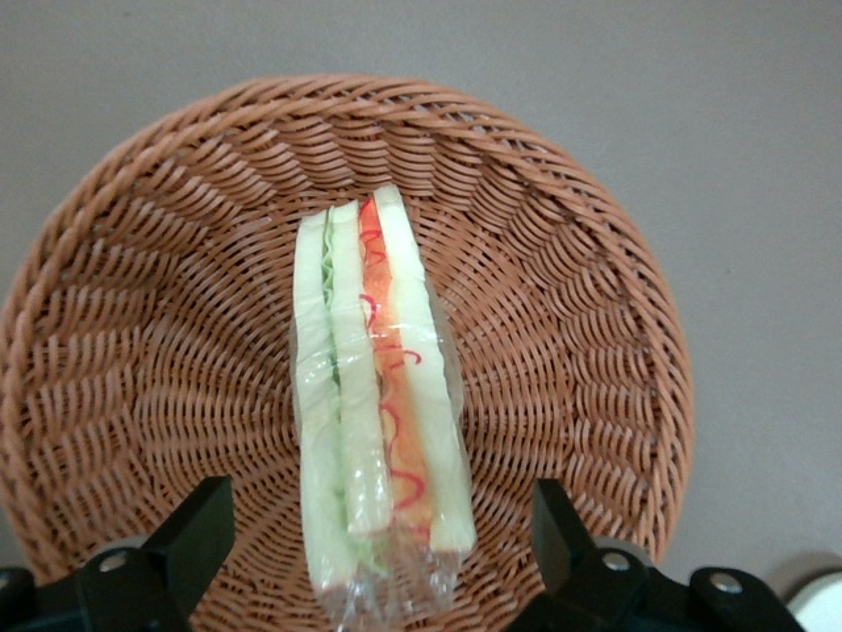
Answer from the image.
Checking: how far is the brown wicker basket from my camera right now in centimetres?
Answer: 24.5
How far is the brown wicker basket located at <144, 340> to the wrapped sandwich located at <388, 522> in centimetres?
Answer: 17.1
